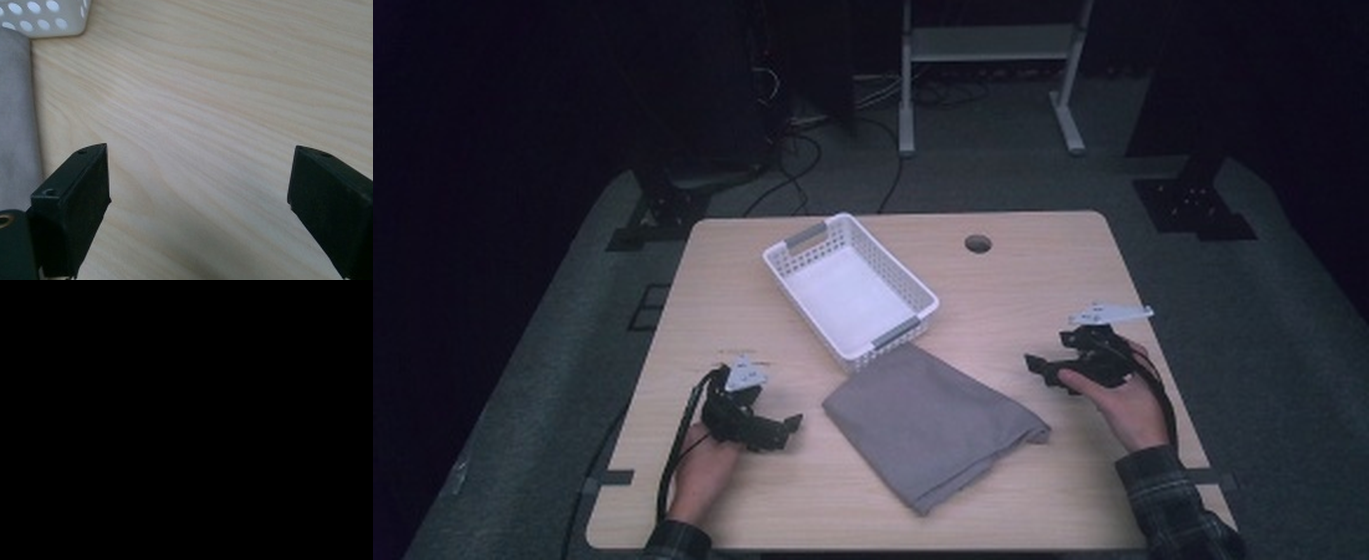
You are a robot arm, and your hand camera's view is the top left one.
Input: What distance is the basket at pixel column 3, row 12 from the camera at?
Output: Maybe 19.1 cm.
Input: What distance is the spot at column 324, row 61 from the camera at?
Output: Maybe 20.2 cm.
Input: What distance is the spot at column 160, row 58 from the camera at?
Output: Maybe 20.5 cm.
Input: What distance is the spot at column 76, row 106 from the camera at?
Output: Maybe 18.1 cm.
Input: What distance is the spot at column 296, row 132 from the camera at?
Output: Maybe 16.9 cm.
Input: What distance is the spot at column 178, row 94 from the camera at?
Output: Maybe 18.6 cm.
